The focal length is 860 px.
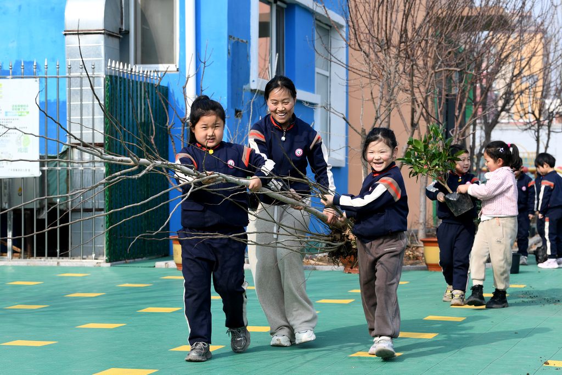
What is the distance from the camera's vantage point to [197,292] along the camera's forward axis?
5719mm

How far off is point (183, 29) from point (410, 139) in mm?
6104

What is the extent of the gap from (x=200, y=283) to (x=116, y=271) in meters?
5.94

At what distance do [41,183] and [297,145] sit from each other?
7315mm

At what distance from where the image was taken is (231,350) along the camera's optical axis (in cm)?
604

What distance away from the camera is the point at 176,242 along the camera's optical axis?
38.2 ft

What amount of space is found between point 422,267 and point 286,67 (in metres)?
5.51

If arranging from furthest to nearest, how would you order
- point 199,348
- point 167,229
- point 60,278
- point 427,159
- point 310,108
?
1. point 310,108
2. point 167,229
3. point 60,278
4. point 427,159
5. point 199,348

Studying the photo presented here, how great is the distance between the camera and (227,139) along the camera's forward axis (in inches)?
500

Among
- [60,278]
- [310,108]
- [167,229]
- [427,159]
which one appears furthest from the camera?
[310,108]

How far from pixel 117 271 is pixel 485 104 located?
407 inches

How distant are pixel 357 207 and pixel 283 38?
1016 cm

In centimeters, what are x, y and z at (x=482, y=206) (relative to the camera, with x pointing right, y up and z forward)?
(195, -18, 832)

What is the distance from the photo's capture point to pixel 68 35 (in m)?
12.9

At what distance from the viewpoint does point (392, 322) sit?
225 inches

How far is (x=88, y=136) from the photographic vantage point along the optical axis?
1219 cm

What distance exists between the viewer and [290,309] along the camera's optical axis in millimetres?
6109

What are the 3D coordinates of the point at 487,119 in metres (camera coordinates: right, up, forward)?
(5.08, 1.68, 21.28)

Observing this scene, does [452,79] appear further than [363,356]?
Yes

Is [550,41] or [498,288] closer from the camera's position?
[498,288]

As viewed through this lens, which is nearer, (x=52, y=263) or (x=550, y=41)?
(x=52, y=263)

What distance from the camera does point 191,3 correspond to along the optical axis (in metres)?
13.0

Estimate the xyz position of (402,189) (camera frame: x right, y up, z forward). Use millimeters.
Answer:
(814, -11, 5805)
